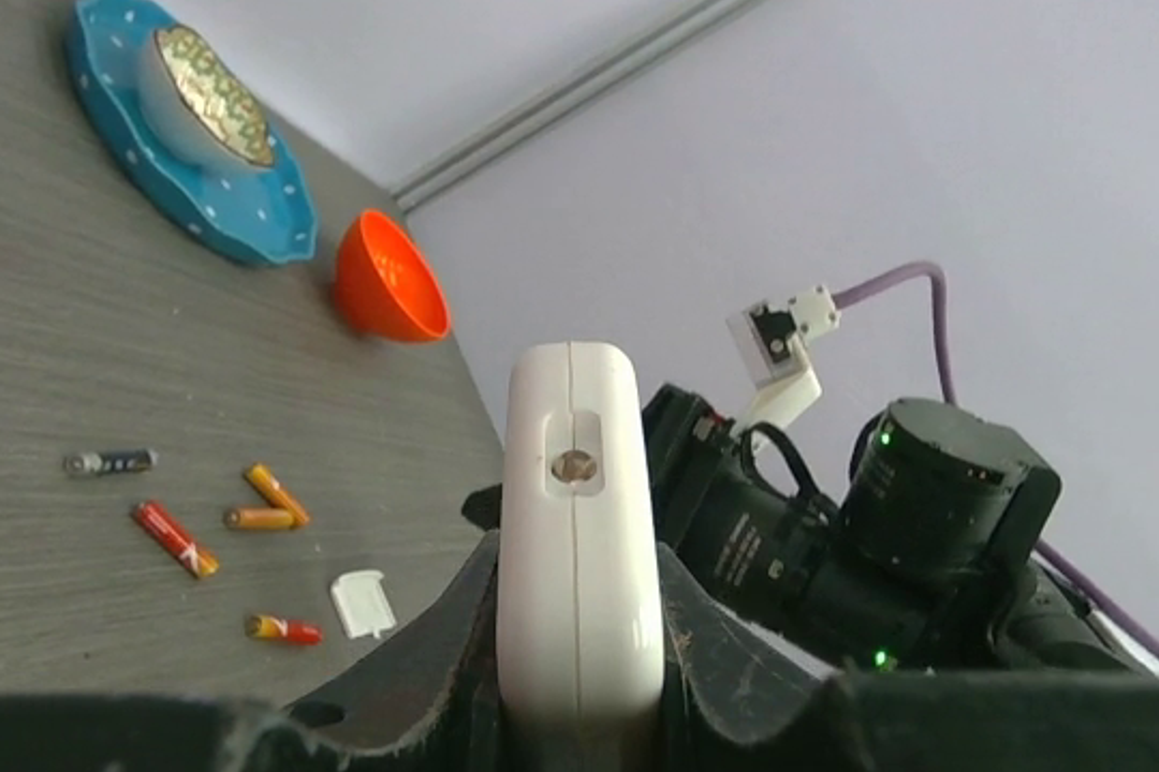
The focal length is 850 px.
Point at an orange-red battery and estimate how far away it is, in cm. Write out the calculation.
Pixel: (151, 513)
Edge pixels: (140, 505), (211, 574)
Span in the image = √((211 − 140)² + (574 − 505)²) = 99 px
Physical span ≈ 4.3 cm
Depth = focal length × physical span / span in the image = 850 × 4.3 / 99 = 36.9 cm
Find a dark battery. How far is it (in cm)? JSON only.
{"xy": [89, 464], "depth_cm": 34.5}
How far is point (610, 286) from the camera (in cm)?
88.9
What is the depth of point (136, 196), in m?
0.477
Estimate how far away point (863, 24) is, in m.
0.853
